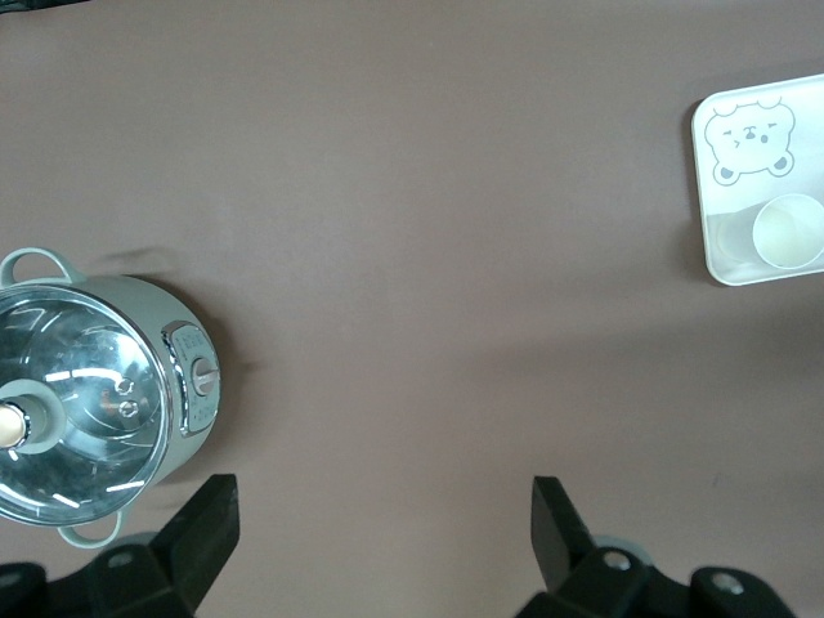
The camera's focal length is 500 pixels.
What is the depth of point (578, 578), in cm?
10.1
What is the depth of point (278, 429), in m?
0.617
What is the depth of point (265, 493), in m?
0.626
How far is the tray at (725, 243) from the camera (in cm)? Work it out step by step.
Actual size ≈ 22.4 cm
Opposite edges: (755, 86), (776, 279)
Apparent size = √((776 - 755)² + (279 - 86)²) = 194 px
Depth = focal length · actual size / apparent size = 500 · 22.4 / 194 = 57.7 cm
